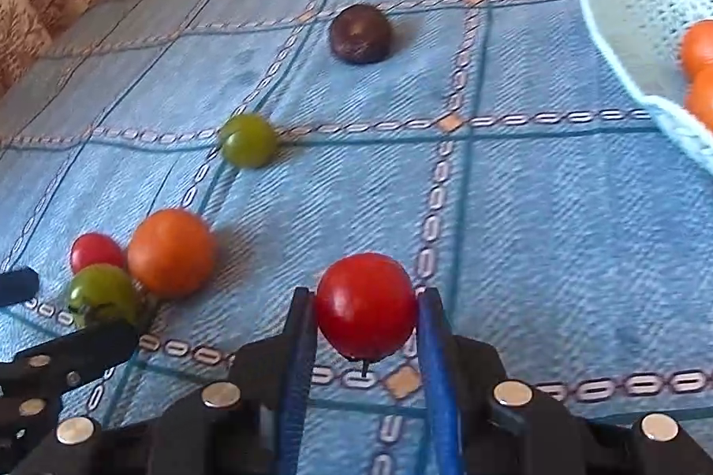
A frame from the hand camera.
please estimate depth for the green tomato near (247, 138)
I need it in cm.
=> I'd say 23.5 cm.
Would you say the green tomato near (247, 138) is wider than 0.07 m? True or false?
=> false
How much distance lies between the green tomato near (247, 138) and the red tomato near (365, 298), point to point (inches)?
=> I get 5.6 in.
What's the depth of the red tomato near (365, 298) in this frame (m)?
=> I'd say 0.115 m.
